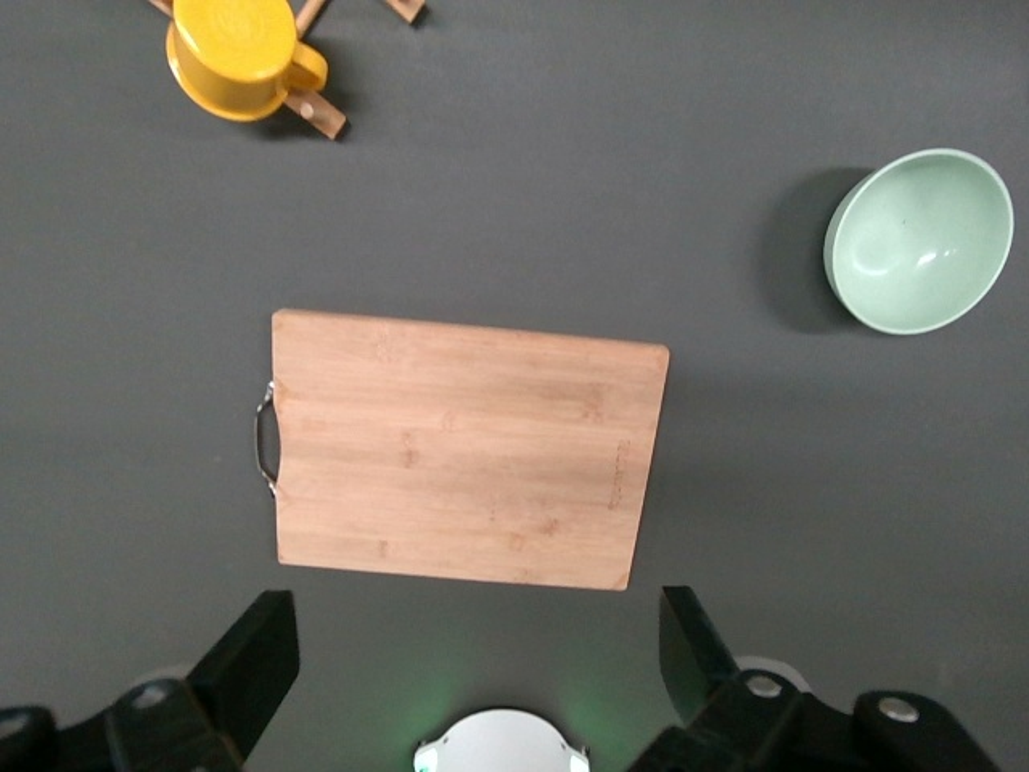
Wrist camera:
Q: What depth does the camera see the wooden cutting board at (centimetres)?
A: 55.1cm
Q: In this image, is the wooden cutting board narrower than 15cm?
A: nope
